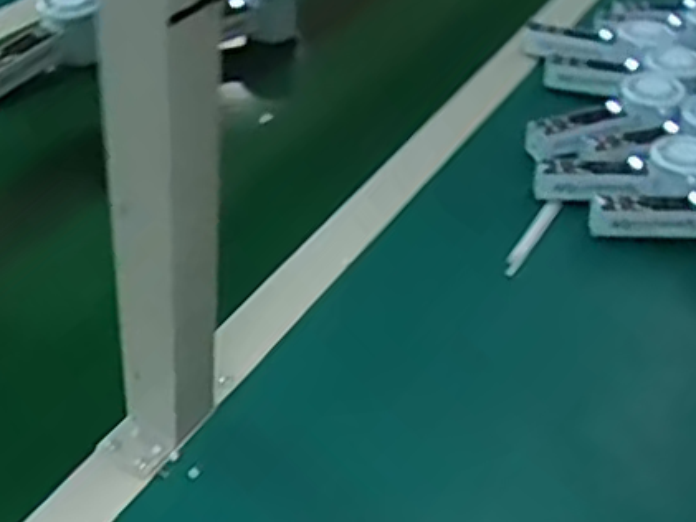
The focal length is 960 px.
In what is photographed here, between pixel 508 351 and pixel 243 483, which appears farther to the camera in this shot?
pixel 508 351

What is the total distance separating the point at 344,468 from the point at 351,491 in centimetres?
1.8

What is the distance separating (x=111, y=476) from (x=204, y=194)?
0.654 ft

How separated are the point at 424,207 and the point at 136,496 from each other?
1.142 feet

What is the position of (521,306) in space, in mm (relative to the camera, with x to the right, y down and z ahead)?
(135, 35, 743)

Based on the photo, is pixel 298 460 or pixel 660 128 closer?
pixel 298 460

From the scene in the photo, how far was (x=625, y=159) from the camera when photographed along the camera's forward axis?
828 mm

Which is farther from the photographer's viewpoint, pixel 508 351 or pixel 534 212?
pixel 534 212

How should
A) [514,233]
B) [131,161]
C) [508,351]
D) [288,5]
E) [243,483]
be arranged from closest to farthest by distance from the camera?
1. [131,161]
2. [243,483]
3. [508,351]
4. [514,233]
5. [288,5]

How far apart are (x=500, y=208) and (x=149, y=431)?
1.278ft

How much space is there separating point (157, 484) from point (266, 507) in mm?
68

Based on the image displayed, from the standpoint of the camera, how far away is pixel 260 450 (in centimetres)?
61.3

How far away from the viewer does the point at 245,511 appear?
581 millimetres

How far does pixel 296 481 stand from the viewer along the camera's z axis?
1.971 feet

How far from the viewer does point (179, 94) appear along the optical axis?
44.1 cm

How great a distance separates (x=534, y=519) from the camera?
23.14 inches

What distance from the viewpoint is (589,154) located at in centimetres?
85.6

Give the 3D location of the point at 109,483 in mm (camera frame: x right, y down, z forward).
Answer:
(-143, 134, 577)

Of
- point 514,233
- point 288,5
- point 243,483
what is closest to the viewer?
point 243,483

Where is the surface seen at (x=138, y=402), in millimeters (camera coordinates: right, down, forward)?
(-129, 87, 590)

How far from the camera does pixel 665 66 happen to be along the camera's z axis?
0.92 m

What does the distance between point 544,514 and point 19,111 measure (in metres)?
0.61

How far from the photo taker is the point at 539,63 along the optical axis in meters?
1.01
